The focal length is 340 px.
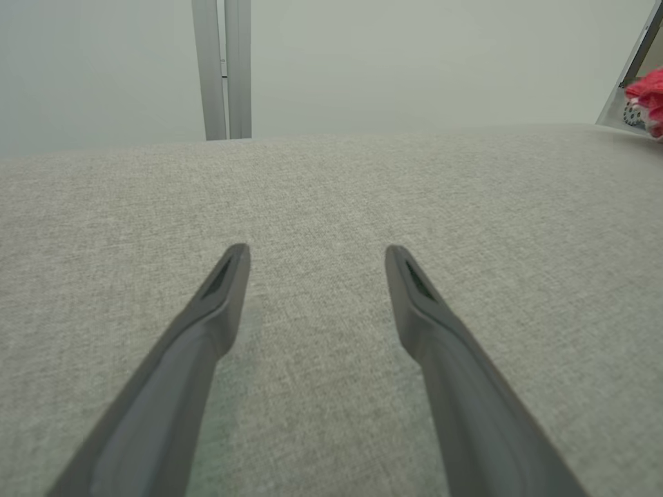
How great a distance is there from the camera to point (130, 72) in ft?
1.44

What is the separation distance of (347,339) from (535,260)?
100 mm

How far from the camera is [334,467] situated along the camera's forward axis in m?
0.08

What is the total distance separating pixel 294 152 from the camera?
0.756ft

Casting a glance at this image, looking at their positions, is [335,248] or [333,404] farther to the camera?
[335,248]

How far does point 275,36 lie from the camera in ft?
1.61

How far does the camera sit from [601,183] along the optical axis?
0.791ft

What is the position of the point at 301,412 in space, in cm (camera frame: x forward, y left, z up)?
(9.1, 0.8, -4.4)

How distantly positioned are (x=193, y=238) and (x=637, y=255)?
8.42 inches

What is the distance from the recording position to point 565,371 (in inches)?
4.40

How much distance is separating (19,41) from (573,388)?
0.61 meters

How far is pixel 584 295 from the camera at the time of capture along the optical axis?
0.14 m

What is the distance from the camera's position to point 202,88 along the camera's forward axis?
49.2 cm

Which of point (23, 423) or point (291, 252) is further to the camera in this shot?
point (291, 252)

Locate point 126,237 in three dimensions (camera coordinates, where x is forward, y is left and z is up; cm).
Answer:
(13.7, 8.8, 0.5)

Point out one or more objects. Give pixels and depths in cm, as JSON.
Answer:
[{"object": "grey post", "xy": [221, 70], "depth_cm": 48.8}]

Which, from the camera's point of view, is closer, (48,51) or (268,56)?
(48,51)

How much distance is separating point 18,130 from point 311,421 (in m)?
0.59
